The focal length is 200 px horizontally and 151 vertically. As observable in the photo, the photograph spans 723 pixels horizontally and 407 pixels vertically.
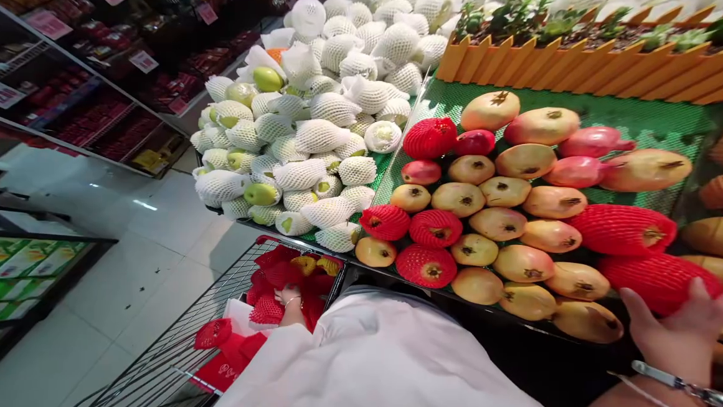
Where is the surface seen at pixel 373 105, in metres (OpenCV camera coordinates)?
(0.025, -0.305, 0.481)

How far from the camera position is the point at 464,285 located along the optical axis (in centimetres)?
38.6

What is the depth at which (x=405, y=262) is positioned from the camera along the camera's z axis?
383mm

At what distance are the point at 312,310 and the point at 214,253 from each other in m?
1.463

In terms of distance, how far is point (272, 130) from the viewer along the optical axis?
440 millimetres

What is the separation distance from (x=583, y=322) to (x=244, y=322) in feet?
3.149

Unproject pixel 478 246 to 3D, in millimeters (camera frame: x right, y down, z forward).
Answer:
(212, 106, 382)

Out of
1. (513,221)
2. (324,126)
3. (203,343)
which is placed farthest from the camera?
(203,343)

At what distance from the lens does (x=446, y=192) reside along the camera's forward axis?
0.397 metres

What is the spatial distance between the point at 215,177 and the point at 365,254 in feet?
1.316

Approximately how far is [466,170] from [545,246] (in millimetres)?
227

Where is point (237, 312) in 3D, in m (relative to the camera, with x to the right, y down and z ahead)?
(-0.490, 0.571, 0.706)

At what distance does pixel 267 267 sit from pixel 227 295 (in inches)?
8.54

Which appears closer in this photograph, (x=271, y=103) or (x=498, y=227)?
(x=498, y=227)

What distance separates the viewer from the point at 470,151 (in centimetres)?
44.6

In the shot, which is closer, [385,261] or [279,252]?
[385,261]

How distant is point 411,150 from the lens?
447mm

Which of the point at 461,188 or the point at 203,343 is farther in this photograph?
the point at 203,343

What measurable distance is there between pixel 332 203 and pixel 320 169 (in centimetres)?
10.7

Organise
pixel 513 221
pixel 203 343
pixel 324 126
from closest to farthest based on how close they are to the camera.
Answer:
pixel 513 221 < pixel 324 126 < pixel 203 343

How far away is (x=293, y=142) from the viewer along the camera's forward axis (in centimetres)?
43.2

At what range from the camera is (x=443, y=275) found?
36.2 centimetres

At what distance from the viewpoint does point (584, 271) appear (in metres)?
0.377
